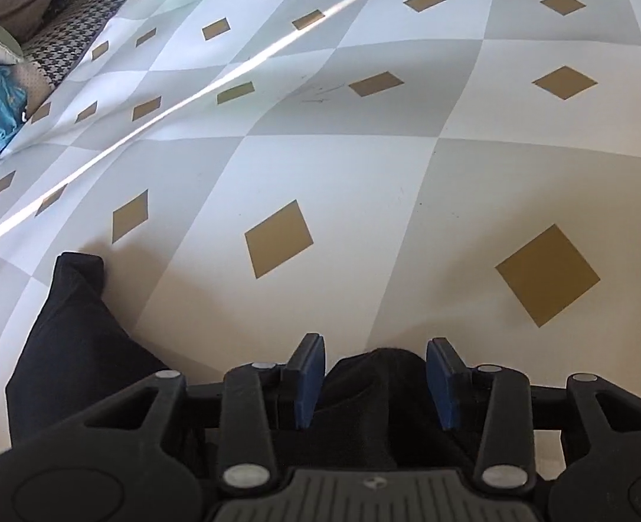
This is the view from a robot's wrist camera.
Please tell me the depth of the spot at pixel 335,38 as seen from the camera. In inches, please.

19.0 inches.

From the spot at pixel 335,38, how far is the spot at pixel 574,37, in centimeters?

27.7 centimeters.

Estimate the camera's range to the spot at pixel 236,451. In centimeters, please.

6.5 centimeters.

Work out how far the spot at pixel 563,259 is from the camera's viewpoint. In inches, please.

8.1 inches.

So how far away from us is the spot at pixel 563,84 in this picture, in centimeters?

29.0 centimeters.

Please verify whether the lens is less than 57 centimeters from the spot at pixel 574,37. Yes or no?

Yes.

